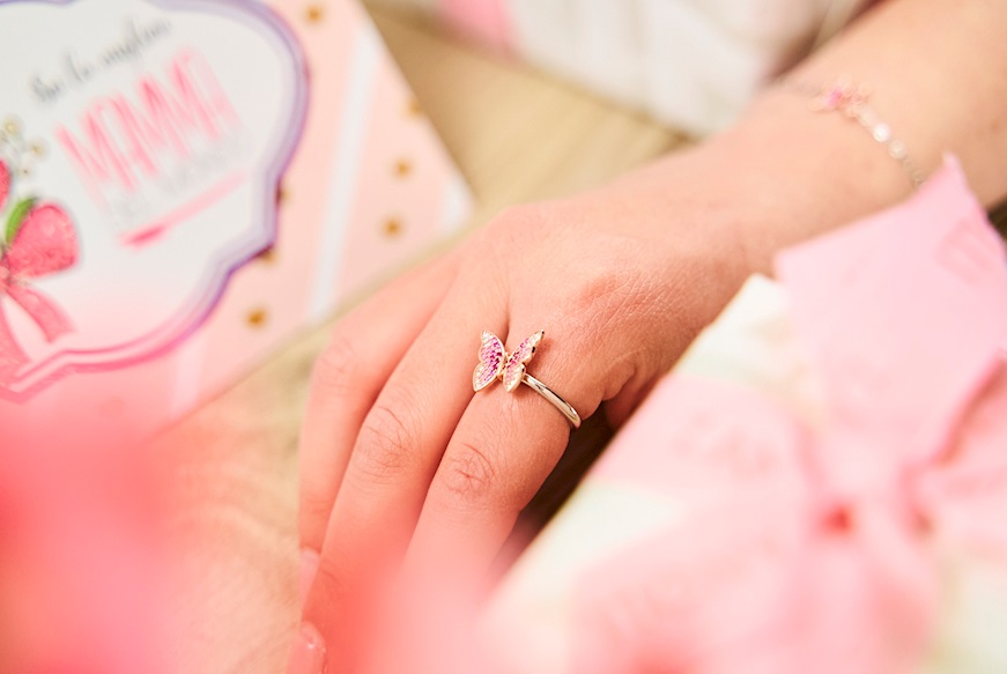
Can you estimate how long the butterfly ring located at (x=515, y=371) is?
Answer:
2.1cm
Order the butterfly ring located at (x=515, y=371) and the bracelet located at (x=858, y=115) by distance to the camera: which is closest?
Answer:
the butterfly ring
